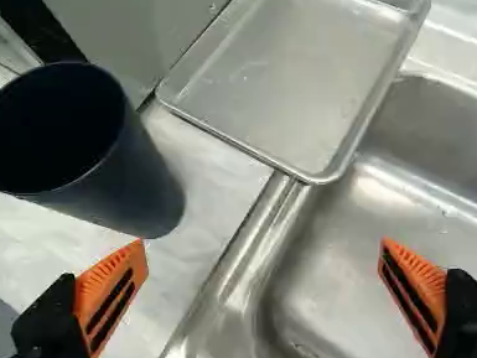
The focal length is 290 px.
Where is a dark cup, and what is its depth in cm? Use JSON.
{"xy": [60, 141], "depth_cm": 20.7}
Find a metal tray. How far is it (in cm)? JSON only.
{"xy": [289, 73], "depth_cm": 36.5}
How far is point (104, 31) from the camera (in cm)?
23.9
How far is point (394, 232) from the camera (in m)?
0.479
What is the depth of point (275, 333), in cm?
41.4
